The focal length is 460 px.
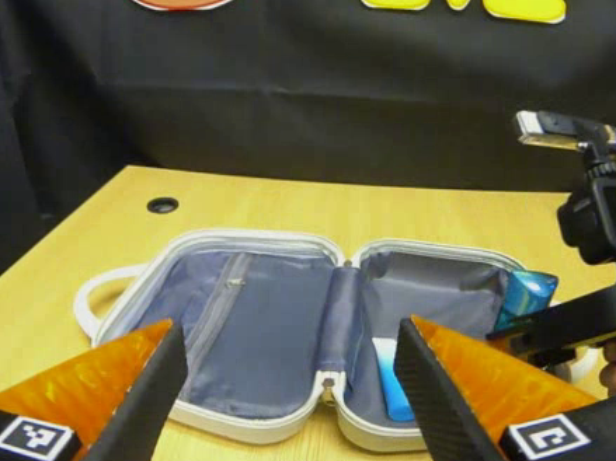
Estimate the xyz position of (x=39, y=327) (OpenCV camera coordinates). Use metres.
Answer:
(-0.285, 0.136, 0.415)

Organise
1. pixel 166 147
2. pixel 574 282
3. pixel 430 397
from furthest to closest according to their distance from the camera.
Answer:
pixel 166 147, pixel 574 282, pixel 430 397

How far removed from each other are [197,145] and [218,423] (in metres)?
0.565

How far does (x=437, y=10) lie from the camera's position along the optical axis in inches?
22.31

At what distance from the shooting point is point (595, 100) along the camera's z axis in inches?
24.48

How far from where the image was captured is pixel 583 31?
55.1 centimetres

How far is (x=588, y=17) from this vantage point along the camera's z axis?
534 millimetres

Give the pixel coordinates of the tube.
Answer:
(392, 394)

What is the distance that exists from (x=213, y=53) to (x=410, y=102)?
32.7cm

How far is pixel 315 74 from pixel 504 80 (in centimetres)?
30.6

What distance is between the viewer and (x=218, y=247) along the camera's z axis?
495 mm

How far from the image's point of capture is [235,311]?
412 millimetres

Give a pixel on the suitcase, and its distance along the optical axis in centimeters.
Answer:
[303,324], 40.1 centimeters

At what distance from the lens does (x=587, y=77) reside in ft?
1.962

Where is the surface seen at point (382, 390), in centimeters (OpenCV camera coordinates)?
(6.3, 16.0, 36.1)

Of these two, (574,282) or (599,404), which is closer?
(599,404)

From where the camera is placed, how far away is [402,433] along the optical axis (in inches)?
11.37

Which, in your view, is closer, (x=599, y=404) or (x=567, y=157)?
(x=599, y=404)

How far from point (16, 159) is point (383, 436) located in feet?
2.589
